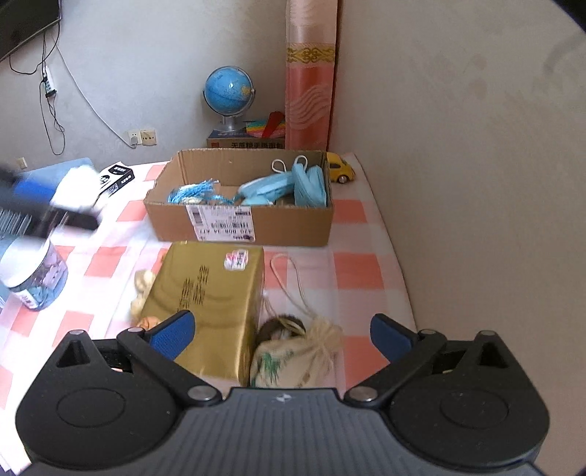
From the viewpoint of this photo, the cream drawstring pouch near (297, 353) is 21.1 centimeters away.
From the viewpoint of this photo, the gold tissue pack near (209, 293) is 21.6 centimeters away.
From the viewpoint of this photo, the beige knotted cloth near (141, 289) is 27.4 centimeters away.
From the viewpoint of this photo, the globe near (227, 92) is 90.9 centimeters away.
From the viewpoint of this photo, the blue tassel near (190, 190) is 37.4 centimeters away.
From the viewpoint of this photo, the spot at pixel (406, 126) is 29.4 centimeters away.
